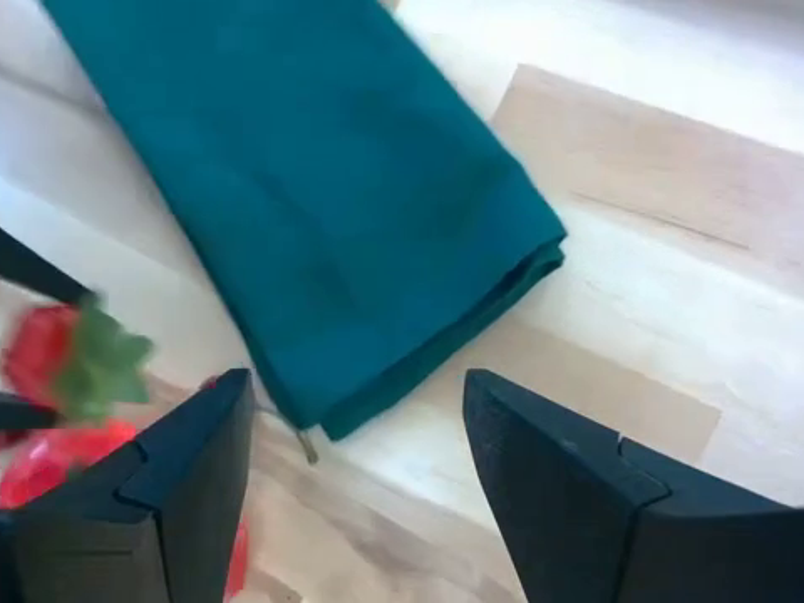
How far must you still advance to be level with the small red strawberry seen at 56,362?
approximately 36 millimeters
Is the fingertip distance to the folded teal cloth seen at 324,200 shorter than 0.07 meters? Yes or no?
no
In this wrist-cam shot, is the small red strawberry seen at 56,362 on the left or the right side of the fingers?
left
